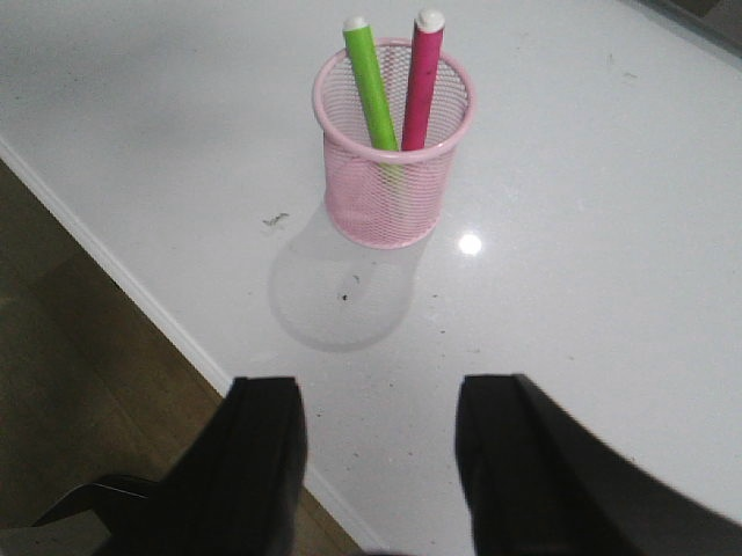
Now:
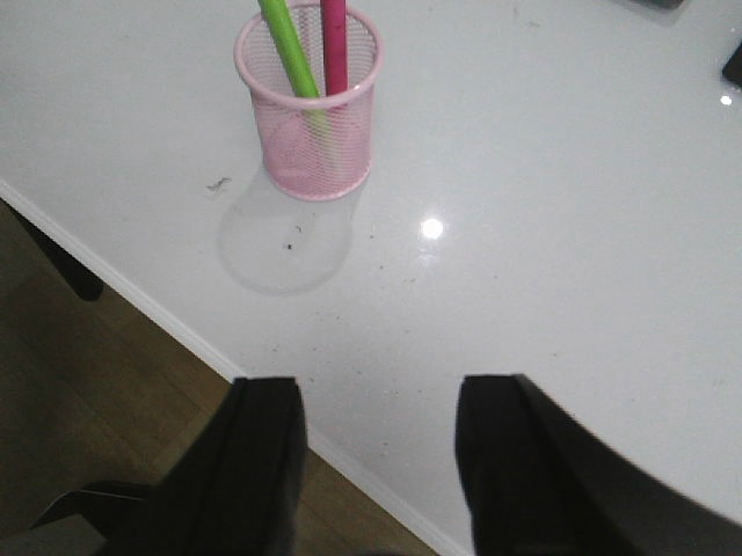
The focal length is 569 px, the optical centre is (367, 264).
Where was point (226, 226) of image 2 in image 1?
[279, 266]
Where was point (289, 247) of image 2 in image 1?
[344, 298]
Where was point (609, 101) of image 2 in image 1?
[708, 169]
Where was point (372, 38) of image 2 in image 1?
[464, 88]
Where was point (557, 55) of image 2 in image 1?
[653, 110]
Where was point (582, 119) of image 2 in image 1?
[677, 187]
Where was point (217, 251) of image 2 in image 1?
[267, 294]
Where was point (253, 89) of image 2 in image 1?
[327, 132]
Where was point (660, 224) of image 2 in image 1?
out of view
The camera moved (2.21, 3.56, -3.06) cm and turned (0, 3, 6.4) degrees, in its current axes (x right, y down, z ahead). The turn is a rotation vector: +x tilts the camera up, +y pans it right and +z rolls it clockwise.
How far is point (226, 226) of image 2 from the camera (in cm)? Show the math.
Same point in image 1: (279, 266)
Lens distortion: small
With the camera's turn undone = (279, 266) rotated by (0, -3, -6.4) degrees = (249, 278)
Parallax in y = 278 - 226 = 52 px
Pixels from centre = 278 - 264 = 14 px
Depth = (focal length * move down - pixels from centre * move ahead) / parallax = (569 * 3.56 - 14 * (-3.06)) / 52 = (2025.64 - (-42.84)) / 52 = 2068.48 / 52 = 39.8 cm
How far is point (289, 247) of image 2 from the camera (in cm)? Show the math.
Same point in image 1: (344, 298)
Lens distortion: small
With the camera's turn undone = (344, 298) rotated by (0, -3, -6.4) degrees = (318, 302)
Parallax in y = 302 - 247 = 55 px
Pixels from centre = 302 - 264 = 38 px
Depth = (focal length * move down - pixels from centre * move ahead) / parallax = (569 * 3.56 - 38 * (-3.06)) / 55 = (2025.64 - (-116.28)) / 55 = 2141.92 / 55 = 38.9 cm
